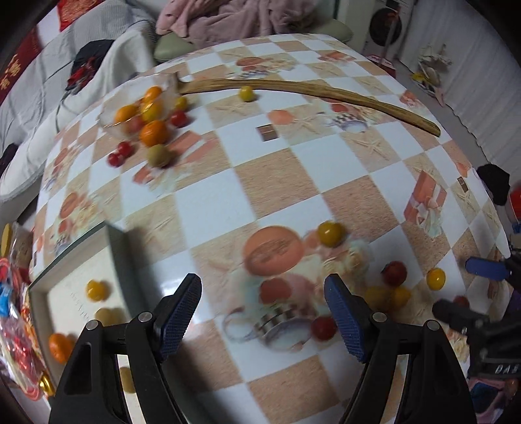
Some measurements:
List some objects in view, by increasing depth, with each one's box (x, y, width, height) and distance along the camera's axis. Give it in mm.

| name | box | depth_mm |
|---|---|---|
| red cherry tomato | [311, 316, 26, 25] | 130 |
| brown round fruit | [381, 261, 26, 27] | 140 |
| yellow cherry tomato | [317, 221, 29, 27] | 153 |
| yellow cherry tomato | [140, 99, 23, 24] | 196 |
| red cherry tomato | [107, 152, 18, 15] | 199 |
| red cherry tomato | [117, 141, 17, 17] | 202 |
| red cherry tomato | [170, 111, 18, 17] | 213 |
| yellow cherry tomato | [143, 86, 20, 17] | 215 |
| yellow cherry tomato | [175, 96, 13, 15] | 222 |
| clear plastic bowl | [97, 73, 82, 67] | 223 |
| yellow cherry tomato | [238, 86, 18, 16] | 225 |
| wooden stick | [176, 75, 265, 62] | 231 |

